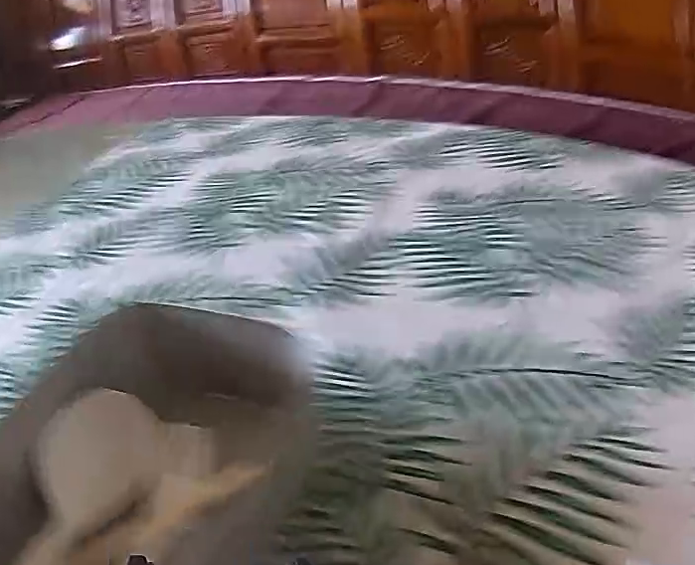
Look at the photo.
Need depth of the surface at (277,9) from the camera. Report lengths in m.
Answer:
It's roughly 1.286 m from the lens.
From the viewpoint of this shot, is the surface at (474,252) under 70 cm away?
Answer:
yes
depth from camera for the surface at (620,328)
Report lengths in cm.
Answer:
Roughly 32.6 cm.
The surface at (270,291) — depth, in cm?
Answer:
Its depth is about 37.8 cm.
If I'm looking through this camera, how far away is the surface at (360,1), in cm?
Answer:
Roughly 120.5 cm from the viewpoint.
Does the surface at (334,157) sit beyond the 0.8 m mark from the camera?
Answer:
no
